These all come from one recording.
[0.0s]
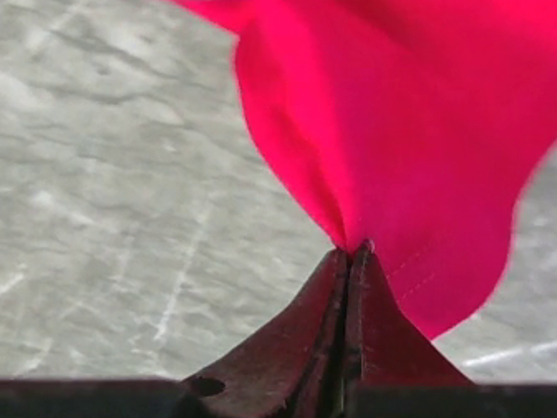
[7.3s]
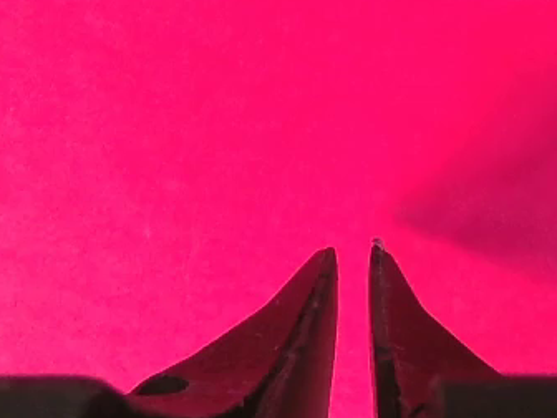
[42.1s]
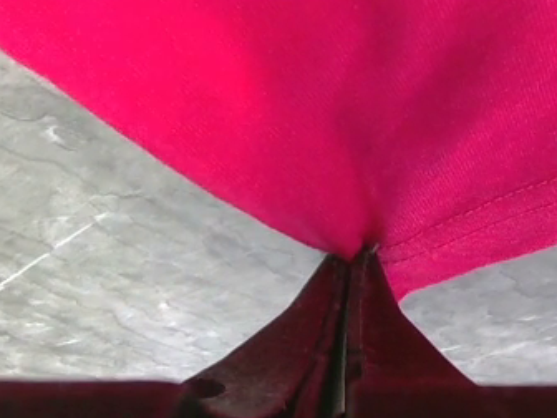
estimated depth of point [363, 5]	9.6 cm.
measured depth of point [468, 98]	11.0 cm.
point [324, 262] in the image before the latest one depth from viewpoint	13.9 cm.
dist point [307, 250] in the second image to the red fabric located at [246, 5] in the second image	7.1 cm.
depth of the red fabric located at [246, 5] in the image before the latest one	13.9 cm.
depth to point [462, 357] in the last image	19.4 cm.
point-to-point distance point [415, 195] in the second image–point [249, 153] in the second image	4.2 cm.
